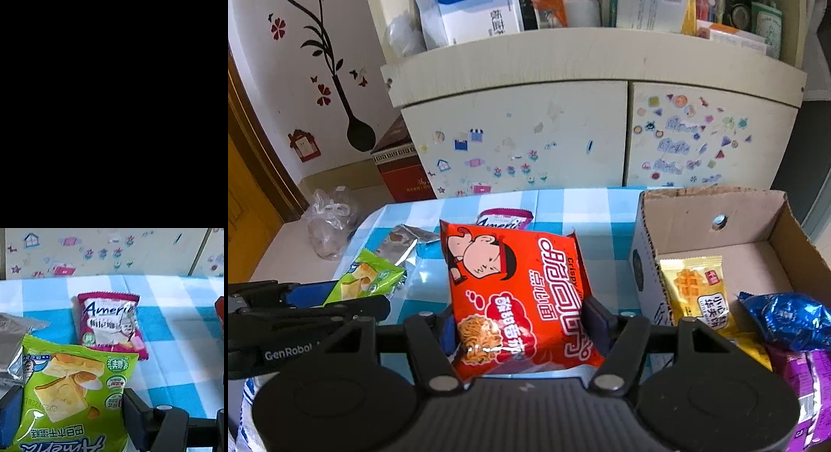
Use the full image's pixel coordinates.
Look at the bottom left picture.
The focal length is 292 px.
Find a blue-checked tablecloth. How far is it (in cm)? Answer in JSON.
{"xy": [167, 327], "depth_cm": 32.4}
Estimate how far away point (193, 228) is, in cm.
34.2
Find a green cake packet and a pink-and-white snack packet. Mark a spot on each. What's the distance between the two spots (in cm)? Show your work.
Green cake packet: at (71, 401), depth ≈ 14.2 cm
Pink-and-white snack packet: at (108, 325), depth ≈ 29.8 cm
Gap in the image plane ≈ 5.3 cm
Depth gap = 29.8 − 14.2 = 15.6 cm
Straight-line distance = √(gap in the image plane² + depth gap²) = √(5.3² + 15.6²) = 16.5 cm
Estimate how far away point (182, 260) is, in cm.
38.2
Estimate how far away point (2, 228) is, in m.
0.306
